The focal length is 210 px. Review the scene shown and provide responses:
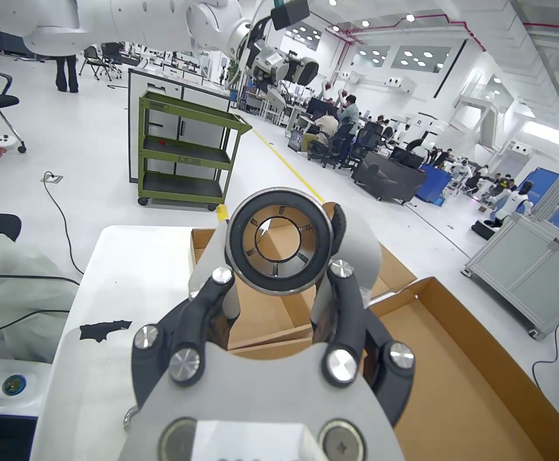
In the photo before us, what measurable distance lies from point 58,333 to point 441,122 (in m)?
3.756

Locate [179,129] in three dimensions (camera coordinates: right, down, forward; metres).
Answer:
(-0.718, -0.710, 1.573)

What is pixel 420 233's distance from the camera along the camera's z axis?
105.00 inches

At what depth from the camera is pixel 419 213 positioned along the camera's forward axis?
10.936 feet

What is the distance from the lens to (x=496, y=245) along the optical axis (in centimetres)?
187.6

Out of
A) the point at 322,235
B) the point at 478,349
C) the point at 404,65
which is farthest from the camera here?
the point at 404,65

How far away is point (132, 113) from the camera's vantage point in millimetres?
1435

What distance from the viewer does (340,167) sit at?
156.04 inches

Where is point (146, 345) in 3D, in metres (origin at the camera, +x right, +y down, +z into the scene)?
(-0.042, 0.041, 0.067)

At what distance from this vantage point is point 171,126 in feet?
5.104

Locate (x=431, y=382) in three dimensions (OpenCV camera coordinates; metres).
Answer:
(0.238, 0.240, 0.287)

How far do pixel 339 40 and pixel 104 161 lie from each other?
23.072 feet

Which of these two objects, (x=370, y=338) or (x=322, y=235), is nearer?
(x=370, y=338)

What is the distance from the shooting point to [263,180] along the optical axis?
7.990 ft

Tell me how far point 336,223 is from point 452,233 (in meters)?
3.966

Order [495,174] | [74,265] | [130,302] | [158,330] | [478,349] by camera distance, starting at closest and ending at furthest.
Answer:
[158,330] → [478,349] → [130,302] → [74,265] → [495,174]

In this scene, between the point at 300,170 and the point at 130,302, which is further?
the point at 300,170

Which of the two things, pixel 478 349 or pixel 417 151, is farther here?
pixel 417 151

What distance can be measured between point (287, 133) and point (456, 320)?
4881 millimetres

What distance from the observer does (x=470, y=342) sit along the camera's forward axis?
11.38 inches

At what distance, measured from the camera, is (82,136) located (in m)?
2.073

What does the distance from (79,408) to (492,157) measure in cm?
633.1

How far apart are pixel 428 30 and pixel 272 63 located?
7352mm
